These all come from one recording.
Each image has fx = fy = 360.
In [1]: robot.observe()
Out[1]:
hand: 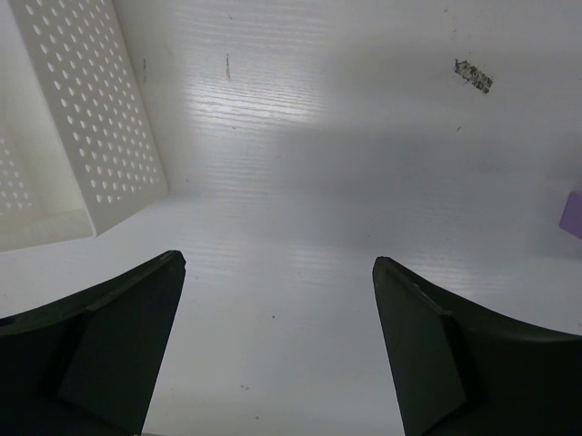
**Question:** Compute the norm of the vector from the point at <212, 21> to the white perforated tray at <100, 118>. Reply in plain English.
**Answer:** The Euclidean distance from the point at <212, 21> to the white perforated tray at <100, 118> measures 0.105 metres.

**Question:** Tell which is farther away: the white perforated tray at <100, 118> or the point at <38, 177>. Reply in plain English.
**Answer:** Of the white perforated tray at <100, 118> and the point at <38, 177>, the one sitting further away is the point at <38, 177>.

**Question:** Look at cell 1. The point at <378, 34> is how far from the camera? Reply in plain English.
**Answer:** The z-distance from the camera to the point at <378, 34> is 0.244 metres.

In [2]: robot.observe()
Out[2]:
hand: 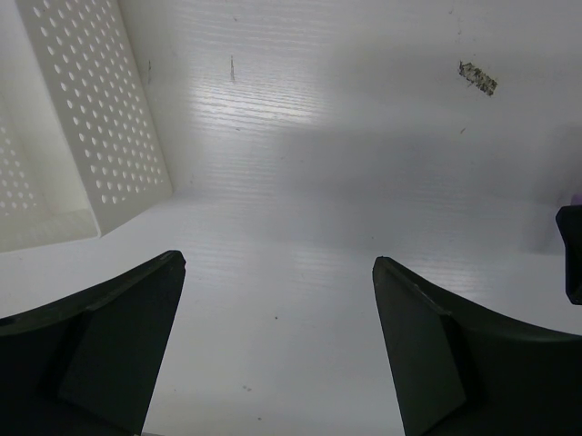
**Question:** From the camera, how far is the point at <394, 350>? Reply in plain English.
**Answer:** The range from the camera to the point at <394, 350> is 0.118 metres.

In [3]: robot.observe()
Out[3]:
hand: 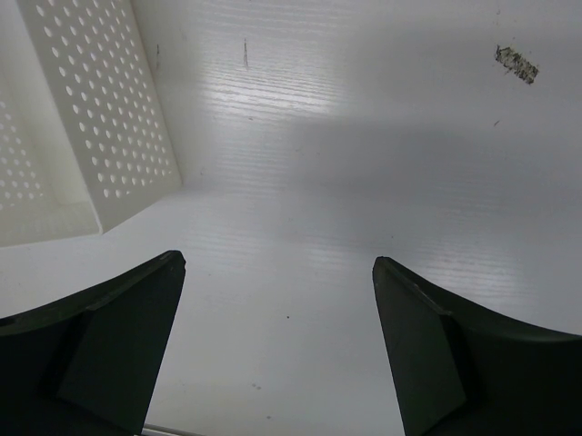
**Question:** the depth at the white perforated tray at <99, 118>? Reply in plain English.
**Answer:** The photo places the white perforated tray at <99, 118> at a depth of 0.200 metres.

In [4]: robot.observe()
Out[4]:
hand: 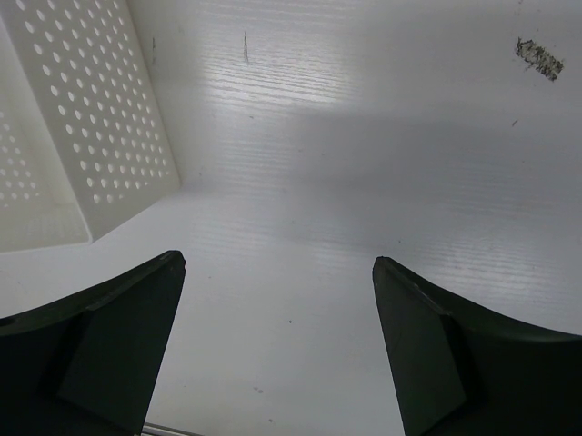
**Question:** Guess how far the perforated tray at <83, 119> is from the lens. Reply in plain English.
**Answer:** The camera is separated from the perforated tray at <83, 119> by 0.184 metres.

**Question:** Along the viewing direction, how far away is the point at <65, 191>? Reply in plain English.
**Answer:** Along the camera's viewing axis, the point at <65, 191> is 0.292 metres out.

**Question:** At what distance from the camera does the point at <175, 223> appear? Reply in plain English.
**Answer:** The point at <175, 223> sits 0.286 metres from the camera.

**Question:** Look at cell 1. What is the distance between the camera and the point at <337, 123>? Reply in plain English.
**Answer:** Along the camera's viewing axis, the point at <337, 123> is 0.266 metres out.

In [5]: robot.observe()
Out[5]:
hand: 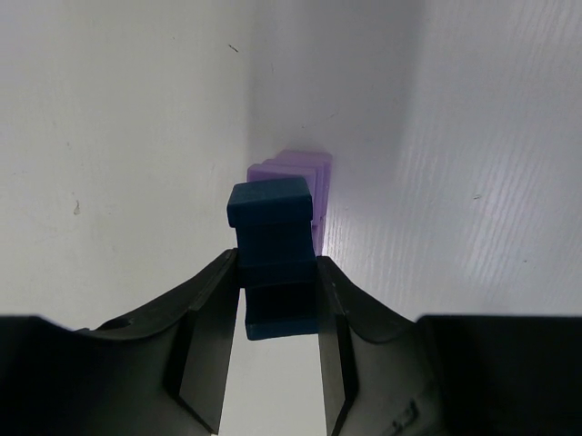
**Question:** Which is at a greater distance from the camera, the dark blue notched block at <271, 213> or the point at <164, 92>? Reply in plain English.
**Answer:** Given the dark blue notched block at <271, 213> and the point at <164, 92>, the farther one from the lens is the point at <164, 92>.

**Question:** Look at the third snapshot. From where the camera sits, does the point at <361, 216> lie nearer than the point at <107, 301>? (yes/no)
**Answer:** no

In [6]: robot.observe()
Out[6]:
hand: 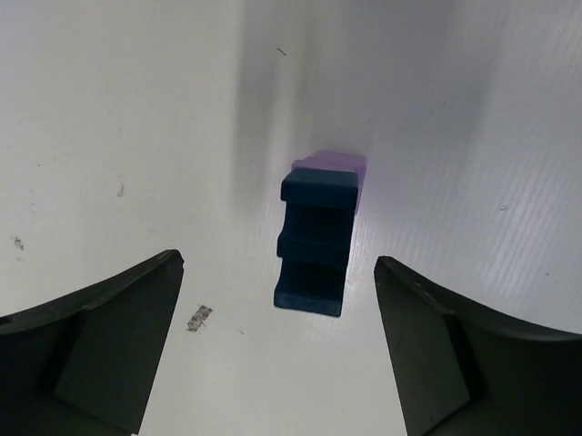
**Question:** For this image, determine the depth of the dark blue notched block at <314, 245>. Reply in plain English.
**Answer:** Along the camera's viewing axis, the dark blue notched block at <314, 245> is 0.147 metres out.

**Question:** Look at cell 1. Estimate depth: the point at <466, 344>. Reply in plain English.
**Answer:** As far as I can tell, the point at <466, 344> is 0.070 metres from the camera.

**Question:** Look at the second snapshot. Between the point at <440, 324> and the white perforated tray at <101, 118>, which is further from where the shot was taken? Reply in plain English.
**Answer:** Given the white perforated tray at <101, 118> and the point at <440, 324>, the farther one from the lens is the white perforated tray at <101, 118>.

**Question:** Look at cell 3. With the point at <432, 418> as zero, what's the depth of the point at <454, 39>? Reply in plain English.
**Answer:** Along the depth axis, the point at <454, 39> lies beyond the point at <432, 418> by 0.136 metres.

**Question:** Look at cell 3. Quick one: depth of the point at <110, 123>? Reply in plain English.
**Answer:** The point at <110, 123> has a depth from the camera of 0.208 metres.

